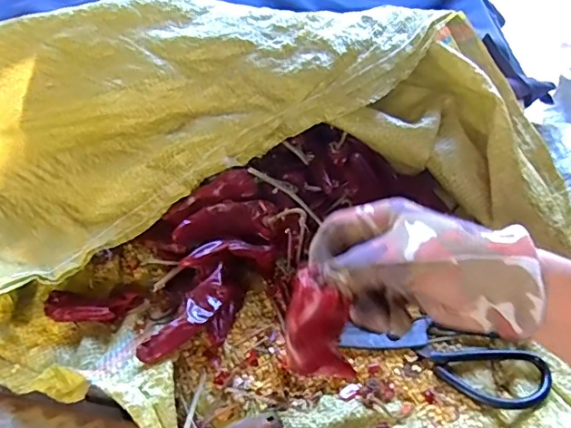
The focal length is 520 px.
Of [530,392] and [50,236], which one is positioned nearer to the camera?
[530,392]

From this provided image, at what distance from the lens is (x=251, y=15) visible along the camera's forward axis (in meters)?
0.473

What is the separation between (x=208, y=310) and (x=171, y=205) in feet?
0.374

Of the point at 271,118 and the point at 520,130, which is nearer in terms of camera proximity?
the point at 271,118

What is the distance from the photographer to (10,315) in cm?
42.8

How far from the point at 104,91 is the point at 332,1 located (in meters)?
0.350

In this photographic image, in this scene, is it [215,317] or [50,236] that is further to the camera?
[50,236]

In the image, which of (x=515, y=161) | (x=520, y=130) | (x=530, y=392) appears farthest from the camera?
(x=520, y=130)

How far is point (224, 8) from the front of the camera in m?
0.482

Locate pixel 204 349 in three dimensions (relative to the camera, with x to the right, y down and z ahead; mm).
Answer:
(-64, 108, 415)

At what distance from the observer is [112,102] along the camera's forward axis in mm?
460

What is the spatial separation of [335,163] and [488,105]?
142 millimetres

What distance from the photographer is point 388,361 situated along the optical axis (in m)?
0.400

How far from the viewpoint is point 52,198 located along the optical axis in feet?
1.578

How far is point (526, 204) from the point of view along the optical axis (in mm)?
442

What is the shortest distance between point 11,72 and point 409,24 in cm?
37.2

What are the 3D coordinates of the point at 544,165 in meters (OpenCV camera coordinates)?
(0.252, -0.047, 0.508)

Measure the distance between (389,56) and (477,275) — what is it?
0.248m

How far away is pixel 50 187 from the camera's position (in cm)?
48.3

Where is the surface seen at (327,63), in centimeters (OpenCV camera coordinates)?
(3.5, -12.8, 44.2)

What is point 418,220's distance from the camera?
0.988 ft

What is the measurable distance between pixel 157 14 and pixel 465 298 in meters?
0.370

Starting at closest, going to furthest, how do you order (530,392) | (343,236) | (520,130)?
1. (343,236)
2. (530,392)
3. (520,130)
